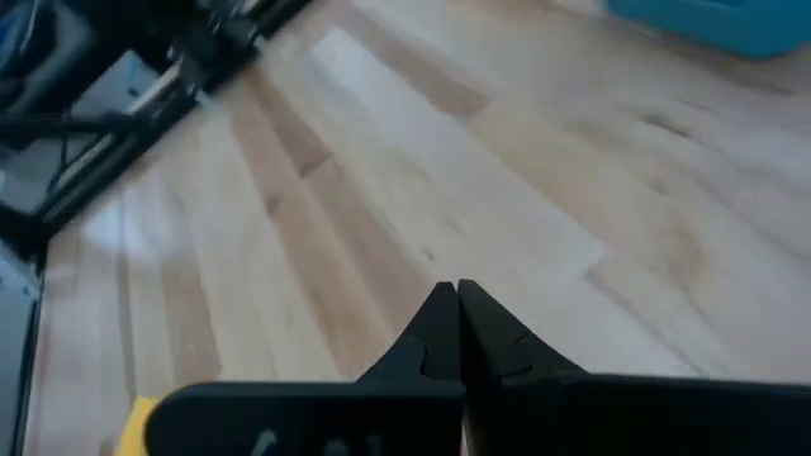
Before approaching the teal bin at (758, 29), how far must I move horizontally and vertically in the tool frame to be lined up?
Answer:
Move the gripper 17.7 cm right and 8.0 cm up.
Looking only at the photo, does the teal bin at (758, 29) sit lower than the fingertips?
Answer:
No.
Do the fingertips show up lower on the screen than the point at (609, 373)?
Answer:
No.
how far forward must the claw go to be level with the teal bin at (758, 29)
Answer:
Looks like 15.1 cm.
